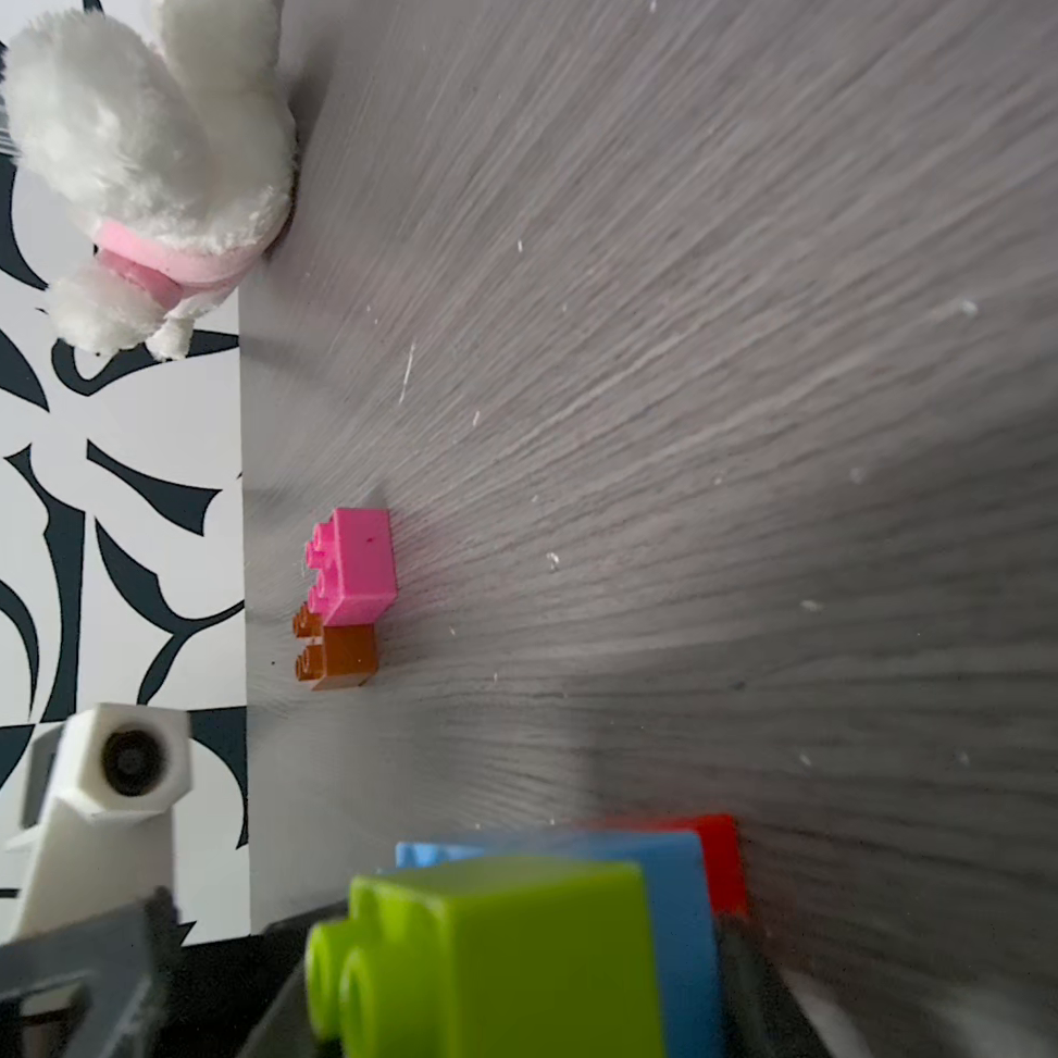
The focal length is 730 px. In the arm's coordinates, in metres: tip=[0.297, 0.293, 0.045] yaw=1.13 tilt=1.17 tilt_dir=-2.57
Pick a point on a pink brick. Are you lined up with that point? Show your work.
Pink brick: at (356, 552)
Spot straight below the gripper: (719, 911)
Error right in the picture ~ -0.167 m
Error up in the picture ~ 0.051 m
Picture right, in the arm's axes = (cos(yaw), sin(yaw)) = (cos(1.13), sin(1.13)) = (0.427, 0.904)
Picture up, in the arm's axes = (-sin(yaw), cos(yaw)) = (-0.904, 0.427)
Move = error right * picture right + error up * picture up = -0.167 * (0.427, 0.904) + 0.051 * (-0.904, 0.427) = (-0.117, -0.129) m
Target = tip + move = (0.297, 0.293) + (-0.117, -0.129) = (0.180, 0.164) m
Distance to move = sqrt((-0.117)**2 + (-0.129)**2) = 0.174 m
Lined up (within 0.02 m)? 0.174 >= 0.02, so no
